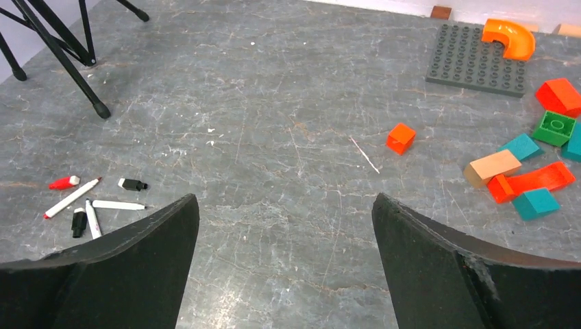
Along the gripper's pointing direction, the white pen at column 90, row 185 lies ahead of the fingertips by 6.4 inches.
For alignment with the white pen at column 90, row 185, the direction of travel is left.
